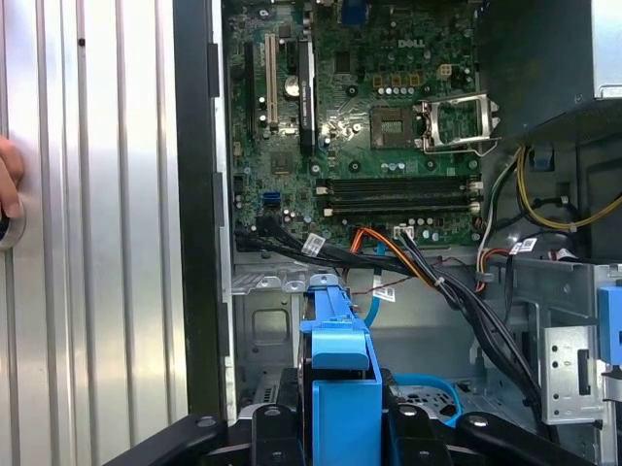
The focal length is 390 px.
Where along the depth axis is the spot at pixel x=109, y=414, counting from the camera?
A. 39.0 cm
B. 72.9 cm
A

How much distance separates the camera from the spot at pixel x=572, y=430?
A. 80.6 cm
B. 45.5 cm
C. 25.7 cm
D. 14.5 cm
C

Range to the spot at pixel x=266, y=367?
A. 62.6 cm
B. 24.2 cm
C. 38.9 cm
C

Please tell me the depth of the spot at pixel x=47, y=427 as seen from the camera.
A. 38.6 cm
B. 67.3 cm
A

I'd like to know the distance between the spot at pixel x=438, y=86 and the spot at pixel x=109, y=414.
A. 46.9 cm
B. 28.9 cm
C. 17.8 cm
A

the spot at pixel x=146, y=235 further than 30 cm from cam
A. No
B. Yes
B

Tell me how far into the scene the spot at pixel x=438, y=86 sits, measured from the camera.
A. 11.6 cm
B. 6.4 cm
C. 38.0 cm
D. 21.0 cm
C

